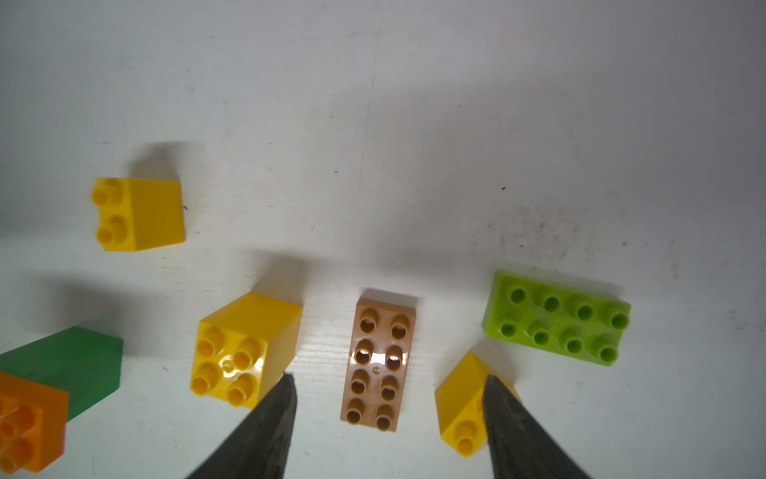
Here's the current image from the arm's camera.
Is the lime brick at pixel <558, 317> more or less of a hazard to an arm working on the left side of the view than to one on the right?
less

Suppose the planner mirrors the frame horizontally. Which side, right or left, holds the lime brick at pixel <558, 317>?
left

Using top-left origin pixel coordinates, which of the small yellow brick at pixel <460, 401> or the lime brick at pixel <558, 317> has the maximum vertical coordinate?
the small yellow brick

